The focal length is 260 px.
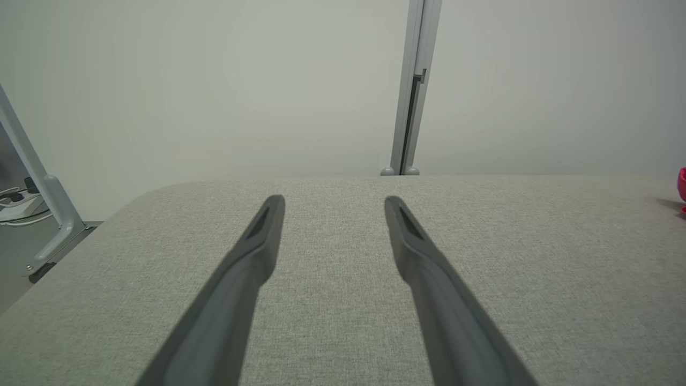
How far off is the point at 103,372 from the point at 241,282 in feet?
0.720

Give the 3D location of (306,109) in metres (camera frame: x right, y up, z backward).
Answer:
(-0.089, 0.193, -0.657)

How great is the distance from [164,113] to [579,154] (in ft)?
3.748

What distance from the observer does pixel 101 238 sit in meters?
0.330

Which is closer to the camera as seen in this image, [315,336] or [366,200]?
[315,336]

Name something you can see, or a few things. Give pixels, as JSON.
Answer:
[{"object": "garment", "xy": [681, 191]}]

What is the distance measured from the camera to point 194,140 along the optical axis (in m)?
0.697

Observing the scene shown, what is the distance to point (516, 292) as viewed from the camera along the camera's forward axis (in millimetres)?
232

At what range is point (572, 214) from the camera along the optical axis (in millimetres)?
335

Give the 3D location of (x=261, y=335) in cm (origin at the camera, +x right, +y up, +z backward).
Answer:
(-6.4, -12.0, -20.6)

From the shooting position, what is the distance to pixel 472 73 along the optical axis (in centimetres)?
61.9

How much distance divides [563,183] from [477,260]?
0.292 m

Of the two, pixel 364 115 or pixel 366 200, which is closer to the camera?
pixel 366 200

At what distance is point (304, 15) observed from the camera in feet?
1.817

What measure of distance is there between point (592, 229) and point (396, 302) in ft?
0.902

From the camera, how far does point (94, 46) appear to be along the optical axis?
0.573m

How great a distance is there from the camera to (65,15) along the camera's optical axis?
53.6 cm

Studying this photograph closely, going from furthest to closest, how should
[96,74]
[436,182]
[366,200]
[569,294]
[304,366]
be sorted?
1. [96,74]
2. [436,182]
3. [366,200]
4. [569,294]
5. [304,366]
